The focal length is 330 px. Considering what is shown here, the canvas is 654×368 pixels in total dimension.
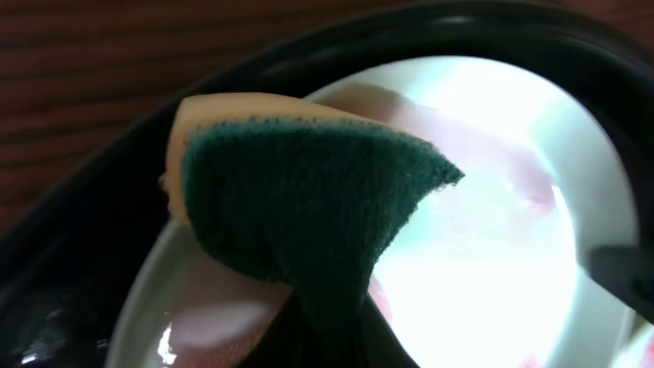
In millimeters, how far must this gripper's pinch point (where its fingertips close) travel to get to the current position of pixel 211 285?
35

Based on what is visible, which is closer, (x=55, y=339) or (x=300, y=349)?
(x=300, y=349)

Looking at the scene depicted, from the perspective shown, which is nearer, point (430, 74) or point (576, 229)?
point (430, 74)

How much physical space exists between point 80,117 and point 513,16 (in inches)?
5.29

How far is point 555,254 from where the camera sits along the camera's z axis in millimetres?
133

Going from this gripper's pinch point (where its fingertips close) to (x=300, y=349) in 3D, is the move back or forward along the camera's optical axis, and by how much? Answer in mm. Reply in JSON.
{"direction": "back", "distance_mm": 29}

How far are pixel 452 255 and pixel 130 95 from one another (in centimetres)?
11.3

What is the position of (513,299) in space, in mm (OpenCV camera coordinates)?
(74, 47, 133)

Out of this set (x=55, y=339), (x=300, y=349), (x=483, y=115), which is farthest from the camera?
(x=483, y=115)

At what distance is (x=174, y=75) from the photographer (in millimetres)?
83

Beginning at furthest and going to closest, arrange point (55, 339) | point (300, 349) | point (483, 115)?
point (483, 115)
point (55, 339)
point (300, 349)

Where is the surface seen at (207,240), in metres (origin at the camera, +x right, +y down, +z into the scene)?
(-0.032, 0.015, 0.086)

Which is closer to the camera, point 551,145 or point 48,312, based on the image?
point 48,312

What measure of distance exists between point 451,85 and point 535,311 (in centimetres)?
10.0

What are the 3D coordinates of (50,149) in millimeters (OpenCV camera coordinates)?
(-66, -8, 77)

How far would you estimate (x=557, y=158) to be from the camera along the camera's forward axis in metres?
0.126

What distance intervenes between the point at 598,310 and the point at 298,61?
0.152 meters

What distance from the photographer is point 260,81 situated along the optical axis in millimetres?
89

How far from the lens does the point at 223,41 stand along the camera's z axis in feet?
0.282

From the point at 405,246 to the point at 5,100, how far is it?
0.114 meters

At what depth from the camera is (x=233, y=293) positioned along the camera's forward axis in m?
0.100

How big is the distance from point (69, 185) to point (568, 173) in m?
0.162

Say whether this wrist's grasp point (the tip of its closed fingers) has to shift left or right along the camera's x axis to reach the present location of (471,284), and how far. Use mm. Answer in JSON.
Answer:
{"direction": "right", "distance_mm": 56}

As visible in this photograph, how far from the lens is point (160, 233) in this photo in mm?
90

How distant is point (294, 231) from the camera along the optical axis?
79mm

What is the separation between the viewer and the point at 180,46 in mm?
83

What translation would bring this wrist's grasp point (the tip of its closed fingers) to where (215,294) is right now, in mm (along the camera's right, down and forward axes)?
(-33, -1, 4)
